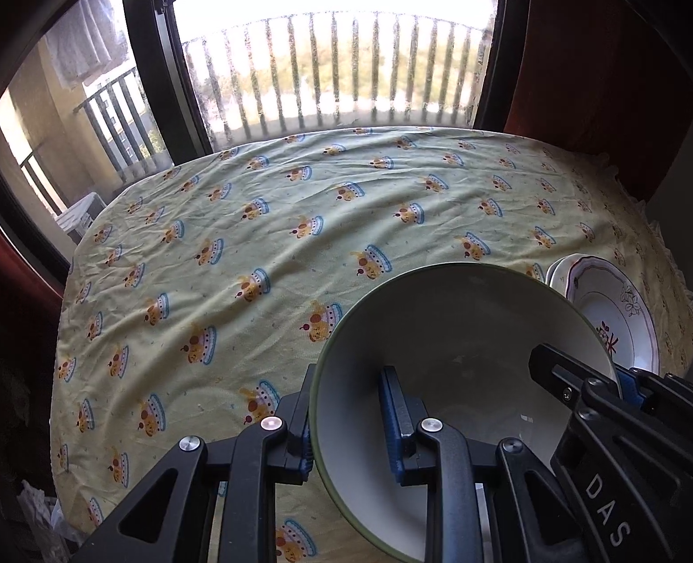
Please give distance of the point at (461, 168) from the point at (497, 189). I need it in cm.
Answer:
around 6.4 centimeters
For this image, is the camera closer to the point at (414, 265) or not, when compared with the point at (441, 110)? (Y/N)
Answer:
Y
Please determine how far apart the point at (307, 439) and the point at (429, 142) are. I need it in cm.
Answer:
around 47.1 centimeters
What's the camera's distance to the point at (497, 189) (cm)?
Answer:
around 33.7 centimeters
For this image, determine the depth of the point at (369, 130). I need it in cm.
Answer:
around 43.3 centimeters
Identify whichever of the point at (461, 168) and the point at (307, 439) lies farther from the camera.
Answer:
the point at (461, 168)
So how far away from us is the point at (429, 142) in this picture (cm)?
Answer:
around 41.1 centimeters
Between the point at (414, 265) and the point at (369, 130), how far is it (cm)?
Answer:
around 30.8 centimeters
